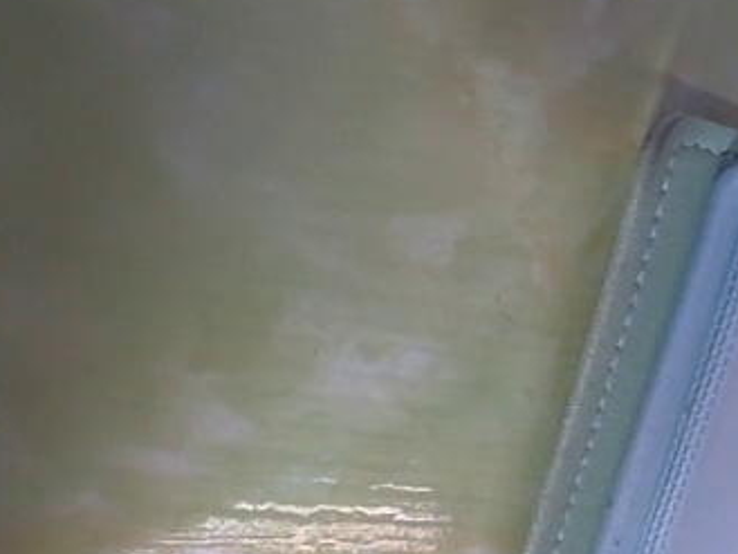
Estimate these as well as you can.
**At what distance from the camera does pixel column 211, row 514 appear, in centimetres? No need to be exact.**
I'd say 11 cm.

**How far apart are pixel column 178, row 490 and pixel column 360, row 178 in real space, point to point, in centimetres? No need to be exact.**
Looks like 4 cm.

**Give me the depth of pixel column 178, row 490. (Unit: centimetres) No need to be exact.**
The camera is 10 cm from pixel column 178, row 490.

**What's the z-distance of pixel column 57, row 494 from the camera, in centimetres? No need to be exact.**
Roughly 10 cm from the viewpoint.

